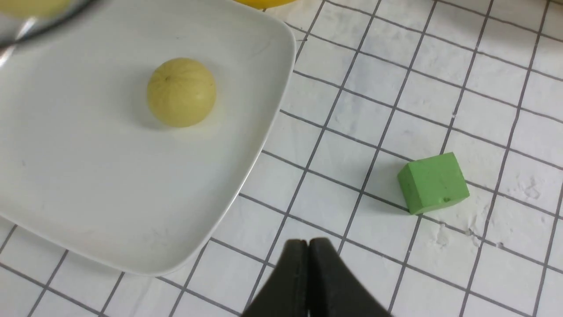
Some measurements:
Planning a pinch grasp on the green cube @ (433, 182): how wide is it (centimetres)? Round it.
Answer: I'd say 5 cm.
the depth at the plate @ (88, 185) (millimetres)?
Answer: About 321 mm from the camera.
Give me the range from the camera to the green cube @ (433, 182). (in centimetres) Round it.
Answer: I'd estimate 28 cm.
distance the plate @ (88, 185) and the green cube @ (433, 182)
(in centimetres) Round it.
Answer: 27 cm or so.
